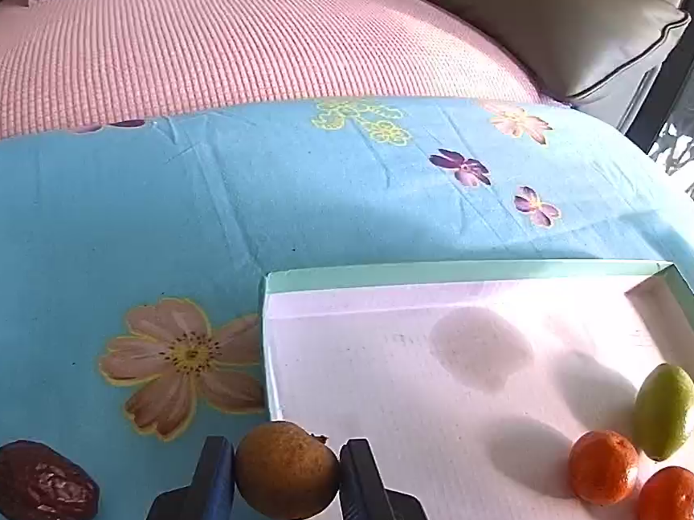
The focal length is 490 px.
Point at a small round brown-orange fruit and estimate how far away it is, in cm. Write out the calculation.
Location: (287, 471)
Edges: (239, 444), (329, 501)
Size in pixels = √((329 - 239)² + (501 - 444)²) = 107 px
Actual size ≈ 2.5 cm
Distance = focal length × actual size / size in pixels = 490 × 2.5 / 107 = 11.4 cm
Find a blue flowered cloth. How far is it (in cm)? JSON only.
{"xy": [91, 272], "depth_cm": 24.7}
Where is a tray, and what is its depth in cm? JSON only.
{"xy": [471, 373], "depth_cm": 22.9}
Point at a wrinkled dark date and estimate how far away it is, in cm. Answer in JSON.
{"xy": [33, 485], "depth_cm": 15.3}
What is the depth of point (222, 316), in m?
0.24
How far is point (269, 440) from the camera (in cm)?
11.3
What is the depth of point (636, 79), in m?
0.52
